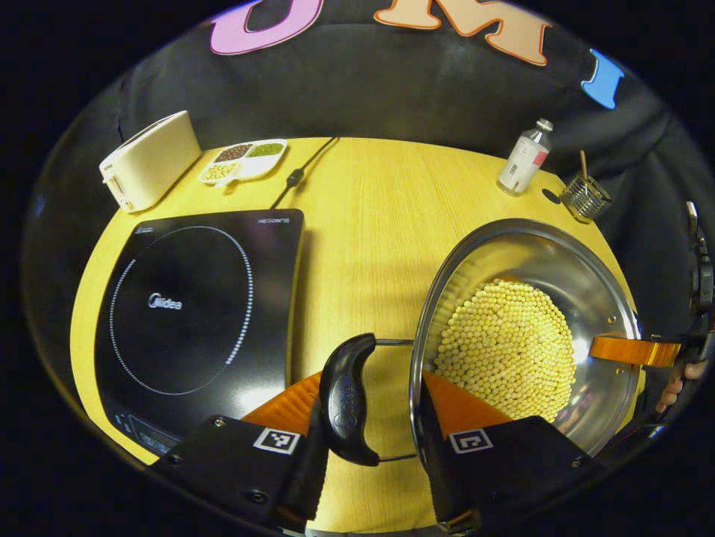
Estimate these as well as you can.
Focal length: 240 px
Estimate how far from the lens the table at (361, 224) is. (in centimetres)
I'd estimate 28.4 cm.
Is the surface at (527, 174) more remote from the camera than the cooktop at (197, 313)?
yes
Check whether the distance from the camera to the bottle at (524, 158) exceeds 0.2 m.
yes
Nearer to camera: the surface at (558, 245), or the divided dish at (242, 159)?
That would be the surface at (558, 245).
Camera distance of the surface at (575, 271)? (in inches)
Approximately 6.1 in.
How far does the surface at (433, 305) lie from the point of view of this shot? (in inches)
I'd estimate 4.8 in.
